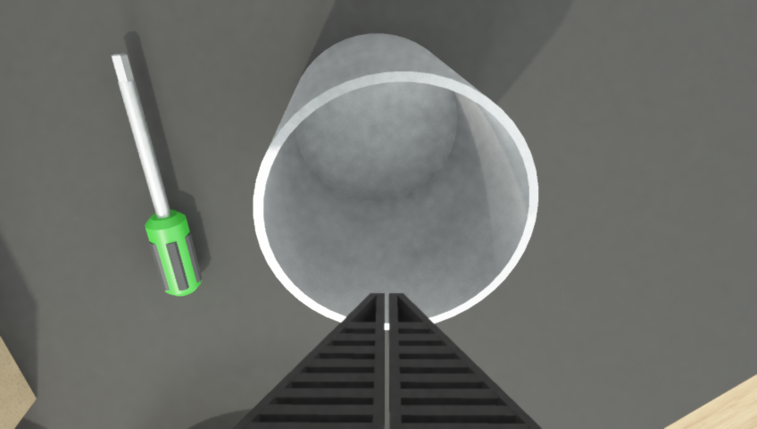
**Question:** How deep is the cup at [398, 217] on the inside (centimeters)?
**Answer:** 9 cm

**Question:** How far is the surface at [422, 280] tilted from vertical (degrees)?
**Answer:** 0 deg

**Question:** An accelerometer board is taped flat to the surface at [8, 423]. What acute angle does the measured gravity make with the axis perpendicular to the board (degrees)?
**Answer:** 90 deg

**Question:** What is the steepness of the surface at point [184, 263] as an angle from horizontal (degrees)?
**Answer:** 54 deg

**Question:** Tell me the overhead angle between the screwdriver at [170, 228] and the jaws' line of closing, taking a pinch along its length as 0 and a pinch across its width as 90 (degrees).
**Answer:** 88 deg

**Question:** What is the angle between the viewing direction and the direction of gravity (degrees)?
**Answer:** 27 deg

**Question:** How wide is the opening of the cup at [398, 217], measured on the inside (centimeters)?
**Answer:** 7 cm

